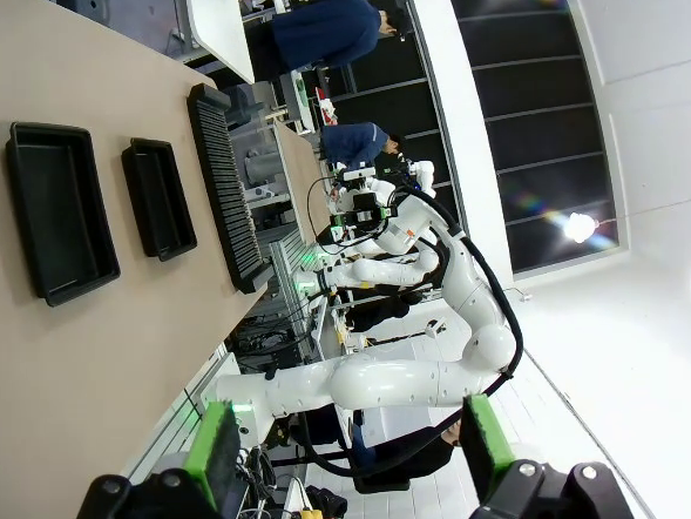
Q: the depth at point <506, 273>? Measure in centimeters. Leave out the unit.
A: 512.6
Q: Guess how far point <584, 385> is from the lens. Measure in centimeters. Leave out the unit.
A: 300.7
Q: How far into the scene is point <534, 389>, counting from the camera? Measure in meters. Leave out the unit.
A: 3.267
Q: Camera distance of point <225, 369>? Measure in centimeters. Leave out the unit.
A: 105.3
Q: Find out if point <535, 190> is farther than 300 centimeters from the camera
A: Yes
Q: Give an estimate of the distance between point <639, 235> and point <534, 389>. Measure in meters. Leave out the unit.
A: 2.692
